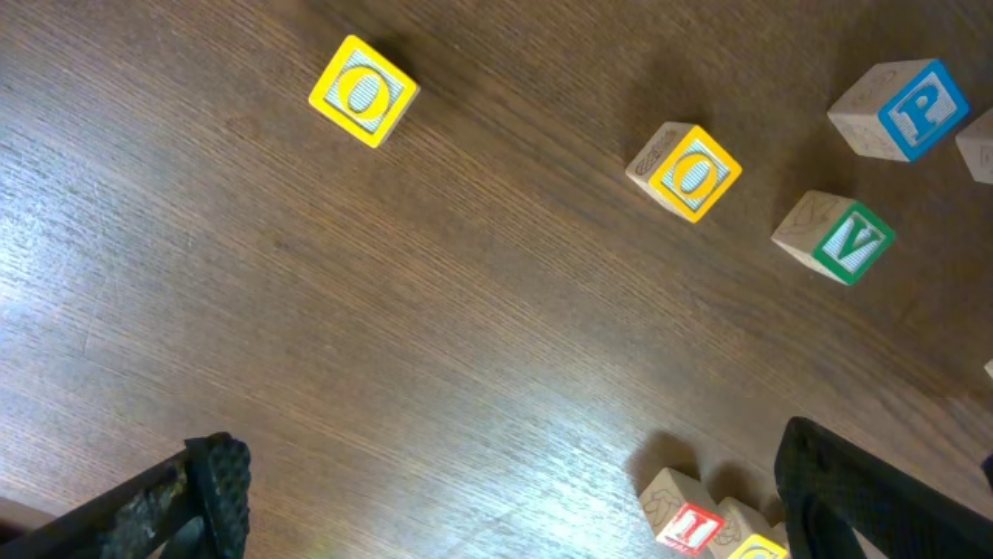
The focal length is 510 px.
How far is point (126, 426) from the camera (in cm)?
26.2
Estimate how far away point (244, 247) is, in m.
0.237
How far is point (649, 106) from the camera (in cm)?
23.1
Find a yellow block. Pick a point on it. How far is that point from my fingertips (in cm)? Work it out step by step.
Where the fingertips would meet: pixel (492, 458), depth ≈ 9.5 cm
Yellow block: pixel (698, 173), depth ≈ 21.3 cm
Forward = object depth − fingertip depth = 21.3 − 9.5 = 11.8 cm
Right of the fingertips ≈ 8.6 cm
Down from the fingertips ≈ -7.9 cm
Distance = √(forward² + right² + down²) = √(11.8² + 8.6² + (-7.9)²) = 16.6 cm
